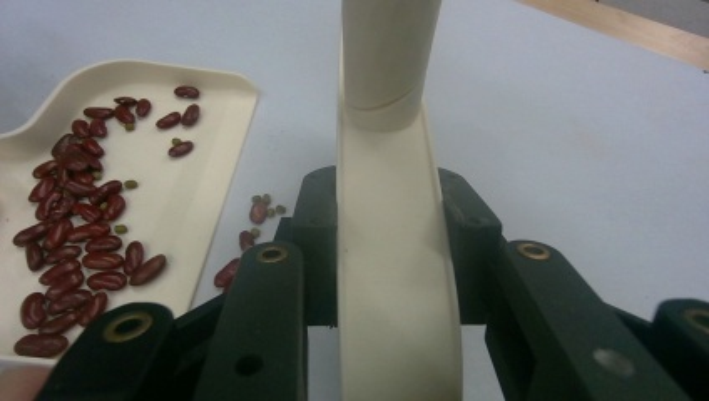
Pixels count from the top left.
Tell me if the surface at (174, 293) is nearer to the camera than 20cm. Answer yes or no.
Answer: Yes
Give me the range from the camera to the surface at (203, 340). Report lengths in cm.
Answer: About 6.7cm
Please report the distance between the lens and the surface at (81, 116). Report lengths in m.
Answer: About 0.218m
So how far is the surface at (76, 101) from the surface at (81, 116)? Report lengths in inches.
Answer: About 0.4in
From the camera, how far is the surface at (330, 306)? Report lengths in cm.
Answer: About 8.0cm
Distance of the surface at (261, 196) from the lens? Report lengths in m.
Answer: About 0.196m
